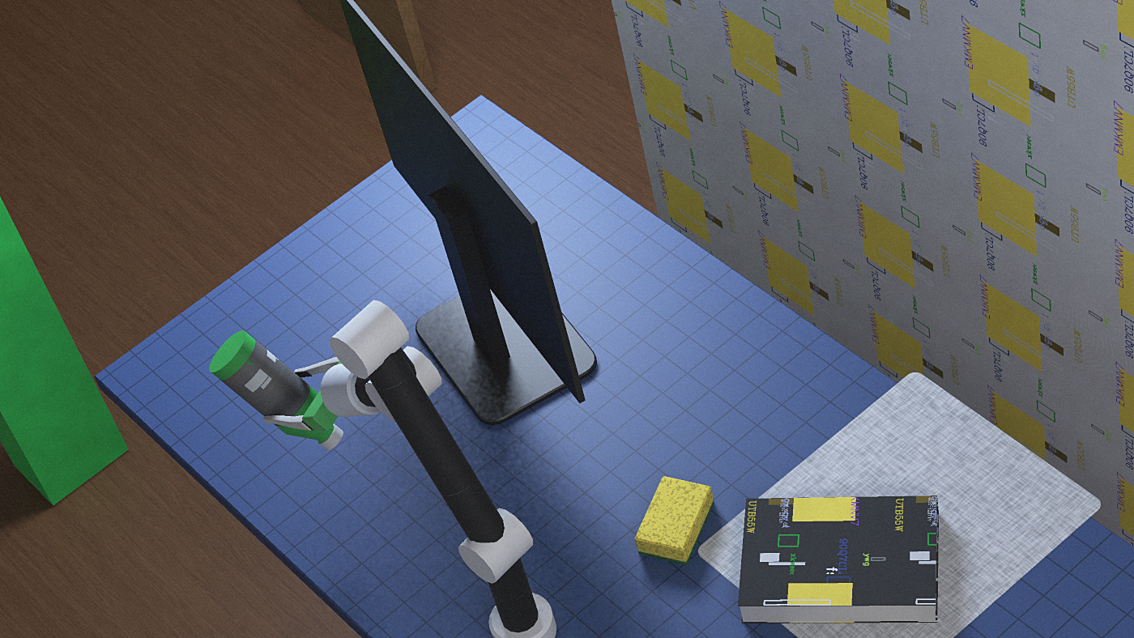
So how far away from us is the sponge near column 675, row 521 in this picture (metres)? Digits only.
Answer:
2.79
Estimate, in the real 3D scene, the distance from the monitor near column 475, row 251 to the book near column 840, row 560. [metres] Digits only.
Answer:
0.58
Estimate the extra distance from the camera to the point at column 119, row 112 compared with the monitor near column 475, row 251. [metres] Digits only.
Answer:
1.90
